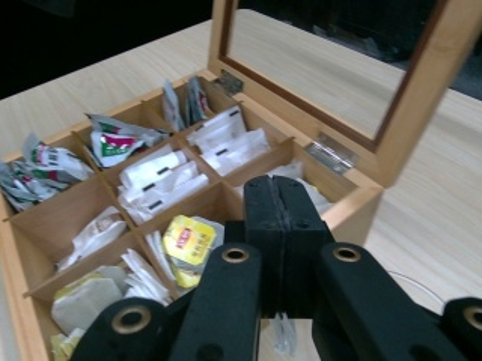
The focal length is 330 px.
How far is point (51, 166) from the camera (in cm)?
26.0
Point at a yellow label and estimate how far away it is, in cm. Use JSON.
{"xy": [190, 235], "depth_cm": 22.1}
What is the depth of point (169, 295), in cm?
19.2
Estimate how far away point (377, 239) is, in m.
0.278
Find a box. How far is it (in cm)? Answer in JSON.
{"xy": [351, 152], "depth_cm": 23.7}
